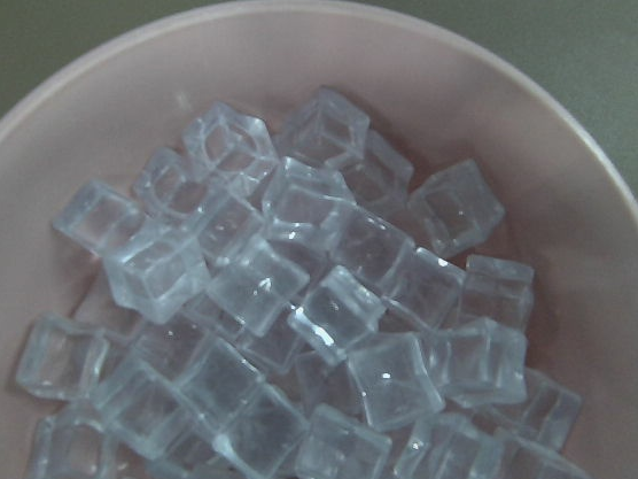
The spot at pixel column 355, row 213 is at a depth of 17.9 cm.
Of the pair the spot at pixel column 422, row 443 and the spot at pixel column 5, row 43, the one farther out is the spot at pixel column 5, row 43.
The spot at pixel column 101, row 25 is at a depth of 23.5 cm.
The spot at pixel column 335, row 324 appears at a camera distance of 16.9 cm.
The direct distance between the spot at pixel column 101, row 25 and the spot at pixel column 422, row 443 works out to 21.7 cm.
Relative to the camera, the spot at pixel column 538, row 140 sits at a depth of 15.3 cm.
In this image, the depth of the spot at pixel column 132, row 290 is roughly 16.2 cm.
